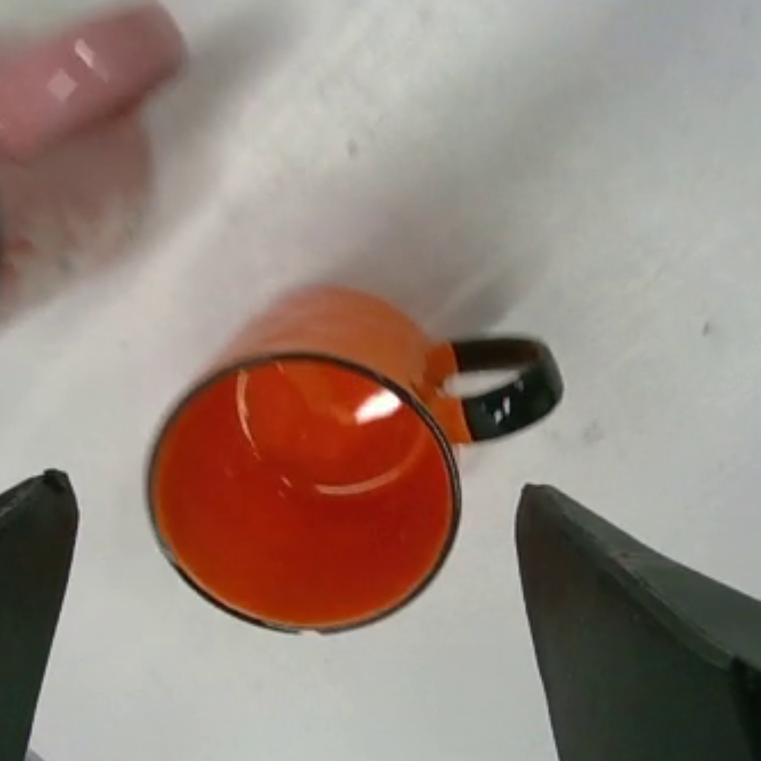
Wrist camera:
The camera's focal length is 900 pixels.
[request] If someone looks at a mirrored copy of this photo, which side, left or right, should they search for the curved handle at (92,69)?
[reply] Right
[request] If every pixel's y were replaced by height minus y, which side would the curved handle land on, right or left?
[reply] Left
